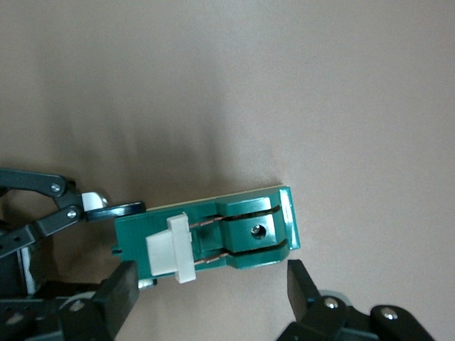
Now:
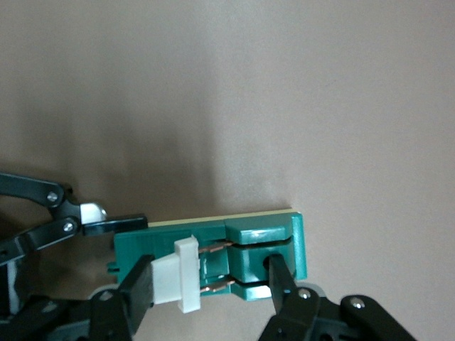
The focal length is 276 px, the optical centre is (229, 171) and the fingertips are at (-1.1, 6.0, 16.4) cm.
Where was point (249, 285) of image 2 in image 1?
[240, 254]
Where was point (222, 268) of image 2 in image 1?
[216, 243]
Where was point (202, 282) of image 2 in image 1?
[196, 255]
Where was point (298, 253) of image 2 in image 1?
[288, 224]
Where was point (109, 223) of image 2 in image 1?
[109, 209]
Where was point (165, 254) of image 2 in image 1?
[160, 231]
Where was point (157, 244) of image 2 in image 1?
[154, 224]
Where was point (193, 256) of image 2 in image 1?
[183, 230]
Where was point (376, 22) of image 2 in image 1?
out of view
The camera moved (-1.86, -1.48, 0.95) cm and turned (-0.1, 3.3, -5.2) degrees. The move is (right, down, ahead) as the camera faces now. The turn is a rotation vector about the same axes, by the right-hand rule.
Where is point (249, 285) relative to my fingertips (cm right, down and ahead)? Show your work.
Match in image 1: (240, 254)
Lens distortion: small
Without the rotation = (240, 254) rotated by (0.1, -3.3, 5.2) degrees = (217, 253)
Parallax in x = 217 − 249 = -32 px
Pixels from centre = 217 − 229 = -12 px
Depth = (focal length × move right − pixels from centre × move ahead) / parallax = (276 × (-1.86) − (-12) × 0.95) / (-32) = (-513.36 − (-11.4)) / (-32) = -501.96 / (-32) = 15.7 cm
Right of the camera = (x − centre x) × depth / focal length = (249 − 229) × 15.7 / 276 = 1.1 cm
Down from the camera = (y − centre y) × depth / focal length = (285 − 171) × 15.7 / 276 = 6.5 cm
Offset = (right, down, depth) − fingertips = (1.1, 6.5, 15.7) − (-1.1, 6.0, 16.4) = (2.2, 0.5, -0.7) cm
Between the fingers? maybe
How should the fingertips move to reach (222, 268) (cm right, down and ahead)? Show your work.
Match in image 1: (216, 243)
Lens distortion: small
Without the rotation = (216, 243) rotated by (0.1, -3.3, 5.2) degrees = (194, 241)
Parallax in x = 194 − 222 = -28 px
Pixels from centre = 194 − 229 = -35 px
Depth = (focal length × move right − pixels from centre × move ahead) / parallax = (276 × (-1.86) − (-35) × 0.95) / (-28) = (-513.36 − (-33.25)) / (-28) = -480.11 / (-28) = 17.1 cm
Right of the camera = (x − centre x) × depth / focal length = (222 − 229) × 17.1 / 276 = -0.4 cm
Down from the camera = (y − centre y) × depth / focal length = (268 − 171) × 17.1 / 276 = 6.0 cm
Offset = (right, down, depth) − fingertips = (-0.4, 6.0, 17.1) − (-1.1, 6.0, 16.4) = (0.7, 0.0, 0.7) cm
Between the fingers? maybe
